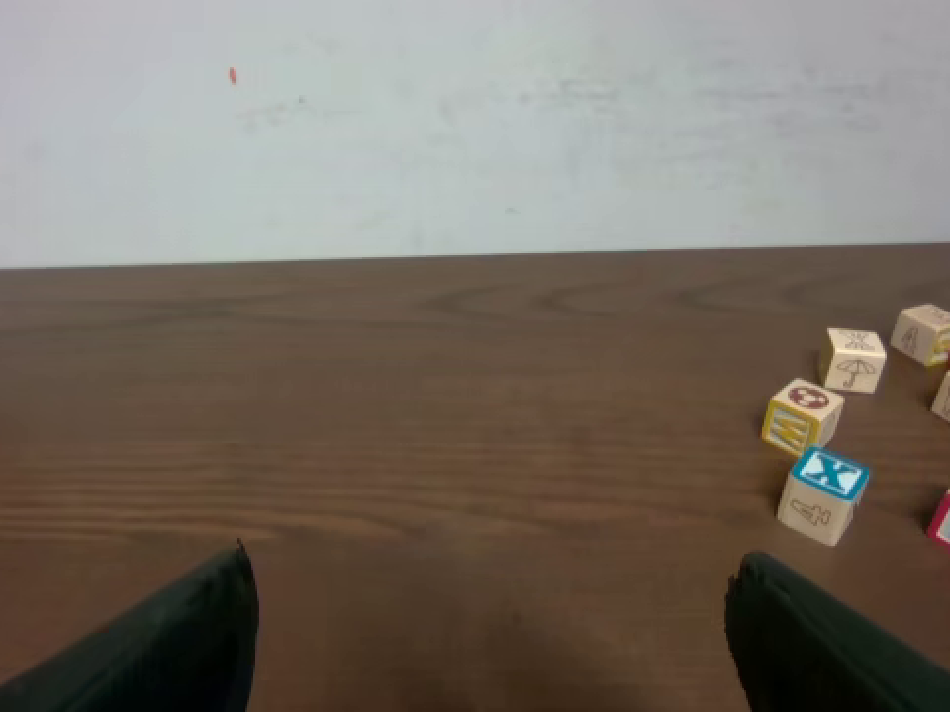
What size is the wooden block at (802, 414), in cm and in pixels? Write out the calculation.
Real size ≈ 4.0 cm
Endpoints: (788, 452), (814, 386)
Size in the image = √((814 - 788)² + (452 - 386)²) = 71 px
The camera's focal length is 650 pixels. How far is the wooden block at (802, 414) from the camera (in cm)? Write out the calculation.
Distance from the camera = focal length × real size / size in the image = 650 × 4.0 / 71 = 36.6 cm
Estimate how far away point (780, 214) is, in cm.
58.9
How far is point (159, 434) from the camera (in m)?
0.393
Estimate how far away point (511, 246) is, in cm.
60.4
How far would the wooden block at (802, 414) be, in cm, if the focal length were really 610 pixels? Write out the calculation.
Distance from the camera = focal length × real size / size in the image = 610 × 4.0 / 71 = 34.4 cm
